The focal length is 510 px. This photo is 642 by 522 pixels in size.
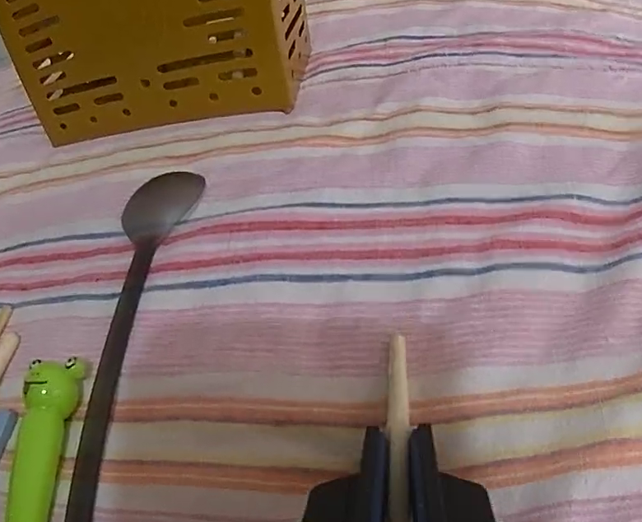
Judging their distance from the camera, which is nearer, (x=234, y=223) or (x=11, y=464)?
(x=11, y=464)

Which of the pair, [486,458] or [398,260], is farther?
[398,260]

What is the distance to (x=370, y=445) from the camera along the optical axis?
10.5 cm

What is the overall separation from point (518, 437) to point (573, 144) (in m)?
0.13

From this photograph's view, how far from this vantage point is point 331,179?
188 millimetres

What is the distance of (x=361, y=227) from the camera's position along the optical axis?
16.9cm

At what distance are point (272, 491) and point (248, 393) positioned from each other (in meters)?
0.03

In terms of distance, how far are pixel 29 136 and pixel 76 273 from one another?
6.30 inches

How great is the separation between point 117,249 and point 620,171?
19.5 centimetres

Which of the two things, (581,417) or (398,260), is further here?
(398,260)

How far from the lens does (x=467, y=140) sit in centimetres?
19.2

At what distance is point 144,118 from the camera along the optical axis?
251mm

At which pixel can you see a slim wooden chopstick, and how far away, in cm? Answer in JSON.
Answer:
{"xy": [395, 426], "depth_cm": 11.7}

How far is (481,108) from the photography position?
208 mm

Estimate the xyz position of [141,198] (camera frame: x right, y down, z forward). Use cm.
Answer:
(-7.4, -2.7, 20.0)

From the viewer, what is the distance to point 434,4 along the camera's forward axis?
289mm

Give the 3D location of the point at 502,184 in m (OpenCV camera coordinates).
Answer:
(0.064, -0.028, 0.172)

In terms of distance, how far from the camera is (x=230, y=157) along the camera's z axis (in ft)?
0.69
